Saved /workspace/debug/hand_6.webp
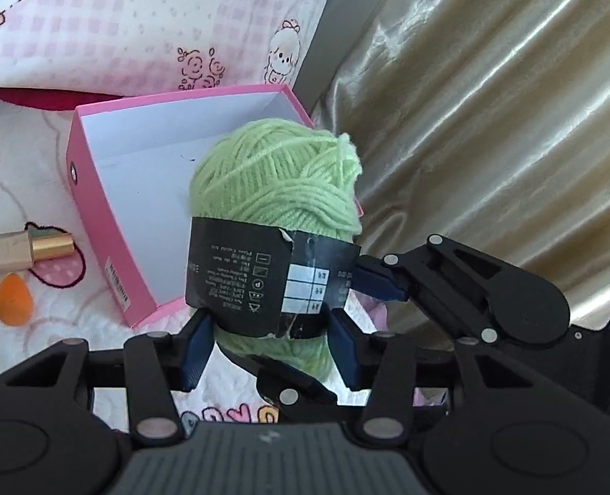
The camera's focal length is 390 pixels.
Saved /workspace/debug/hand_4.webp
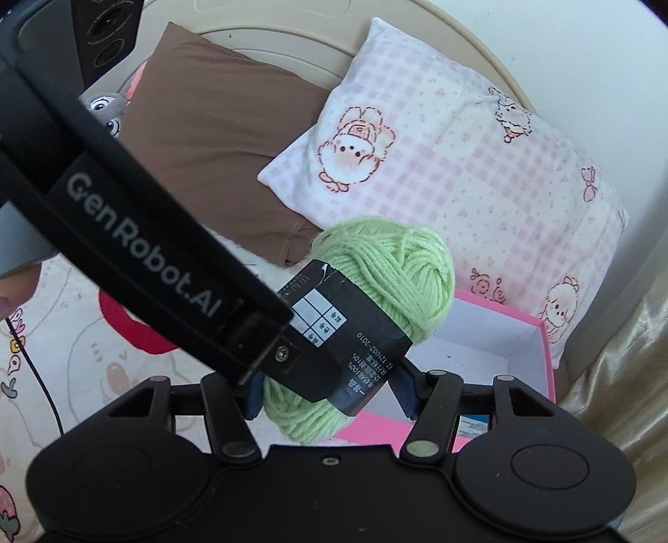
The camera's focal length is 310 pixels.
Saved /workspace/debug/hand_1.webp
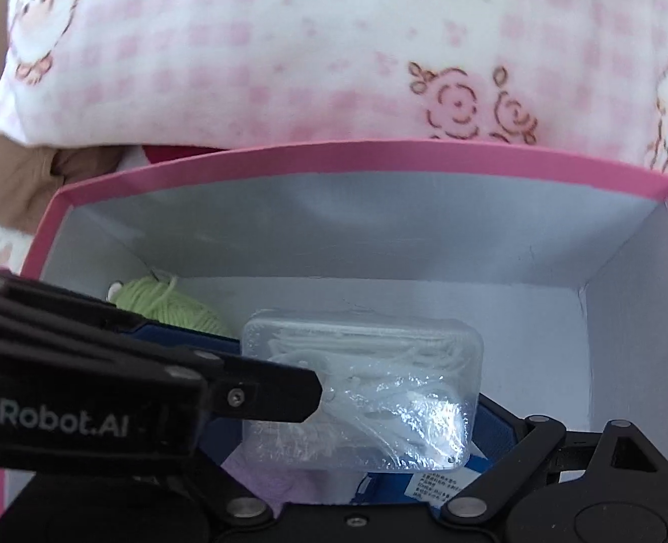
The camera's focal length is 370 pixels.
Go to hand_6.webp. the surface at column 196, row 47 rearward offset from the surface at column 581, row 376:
32.7 centimeters
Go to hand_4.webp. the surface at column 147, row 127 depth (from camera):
55.1 centimeters
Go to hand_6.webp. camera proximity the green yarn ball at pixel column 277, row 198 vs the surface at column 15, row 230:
The green yarn ball at pixel column 277, row 198
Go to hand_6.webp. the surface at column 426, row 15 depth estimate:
63.0 centimeters
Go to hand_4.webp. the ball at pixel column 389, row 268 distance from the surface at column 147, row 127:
71.7 centimeters
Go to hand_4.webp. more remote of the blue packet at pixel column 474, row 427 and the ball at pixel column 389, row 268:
The blue packet
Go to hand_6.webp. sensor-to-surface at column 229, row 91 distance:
42.0 centimeters
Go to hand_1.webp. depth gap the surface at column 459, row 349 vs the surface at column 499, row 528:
7.3 centimeters
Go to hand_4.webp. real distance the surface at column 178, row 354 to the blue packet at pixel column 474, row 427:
41.5 centimeters
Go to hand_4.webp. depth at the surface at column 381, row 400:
37.7 centimeters
